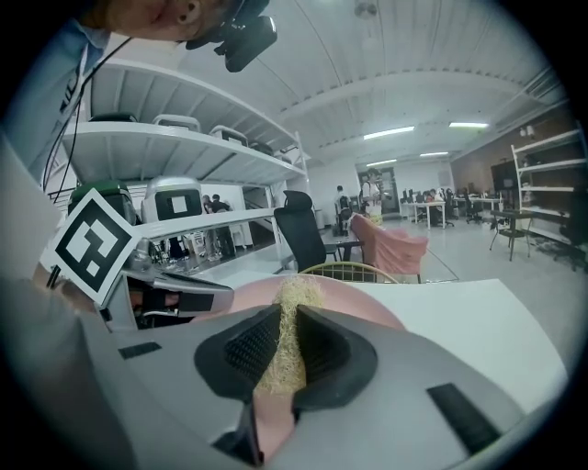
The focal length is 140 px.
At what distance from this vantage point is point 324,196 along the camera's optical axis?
4.910 metres

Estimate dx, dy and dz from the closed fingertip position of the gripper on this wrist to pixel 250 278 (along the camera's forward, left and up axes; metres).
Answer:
(0.381, 0.137, -0.095)

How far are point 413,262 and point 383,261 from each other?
296mm

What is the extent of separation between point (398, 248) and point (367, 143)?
4.077 meters

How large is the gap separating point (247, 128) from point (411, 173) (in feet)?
18.925

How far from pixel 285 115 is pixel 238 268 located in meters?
2.650

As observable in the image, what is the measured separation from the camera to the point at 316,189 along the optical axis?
4942mm

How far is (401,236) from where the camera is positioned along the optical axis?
4.189ft

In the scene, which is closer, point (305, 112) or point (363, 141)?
point (305, 112)

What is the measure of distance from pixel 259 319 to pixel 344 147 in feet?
15.972

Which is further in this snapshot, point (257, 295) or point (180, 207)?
point (180, 207)

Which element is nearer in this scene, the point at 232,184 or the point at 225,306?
the point at 225,306

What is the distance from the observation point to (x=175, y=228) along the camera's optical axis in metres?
0.450

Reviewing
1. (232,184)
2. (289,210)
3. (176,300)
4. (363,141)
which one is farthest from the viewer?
(363,141)

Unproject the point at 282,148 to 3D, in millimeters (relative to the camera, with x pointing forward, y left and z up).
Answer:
(1614, 94, 1167)

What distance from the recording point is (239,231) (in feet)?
12.362

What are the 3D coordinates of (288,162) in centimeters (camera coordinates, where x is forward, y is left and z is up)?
(149.6, 1.0, 87.5)

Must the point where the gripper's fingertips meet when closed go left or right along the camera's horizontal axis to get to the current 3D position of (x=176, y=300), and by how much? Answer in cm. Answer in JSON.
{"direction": "left", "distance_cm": 10.5}

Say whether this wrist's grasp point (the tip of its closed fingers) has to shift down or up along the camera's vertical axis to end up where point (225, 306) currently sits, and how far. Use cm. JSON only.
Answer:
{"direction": "down", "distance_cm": 3.3}

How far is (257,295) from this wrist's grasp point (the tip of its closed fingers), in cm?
9.7

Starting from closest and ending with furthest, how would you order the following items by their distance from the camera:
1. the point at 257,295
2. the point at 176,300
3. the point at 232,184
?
the point at 176,300
the point at 257,295
the point at 232,184

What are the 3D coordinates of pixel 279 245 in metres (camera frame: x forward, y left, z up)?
(1.744, 0.127, -0.093)

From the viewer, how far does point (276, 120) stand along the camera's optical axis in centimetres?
211.2

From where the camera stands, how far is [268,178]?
4.948ft

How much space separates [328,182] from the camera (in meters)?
4.741

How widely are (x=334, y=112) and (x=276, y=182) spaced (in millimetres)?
2066

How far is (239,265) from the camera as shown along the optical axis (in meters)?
1.117
